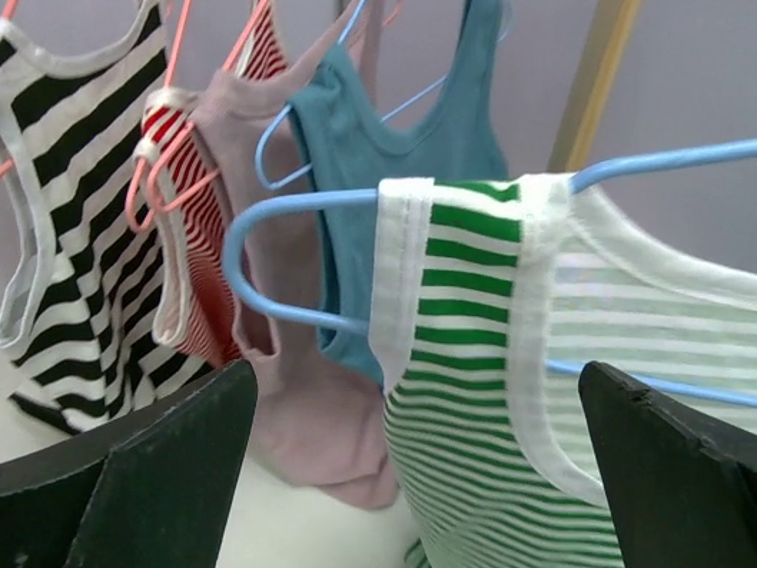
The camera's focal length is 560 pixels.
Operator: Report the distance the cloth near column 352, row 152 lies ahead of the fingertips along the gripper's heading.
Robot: 26 cm.
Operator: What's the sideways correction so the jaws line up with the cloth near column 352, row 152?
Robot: Left by 5 cm.
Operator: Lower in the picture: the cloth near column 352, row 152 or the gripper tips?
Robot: The gripper tips.
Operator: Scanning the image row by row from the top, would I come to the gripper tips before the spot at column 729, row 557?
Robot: Yes.
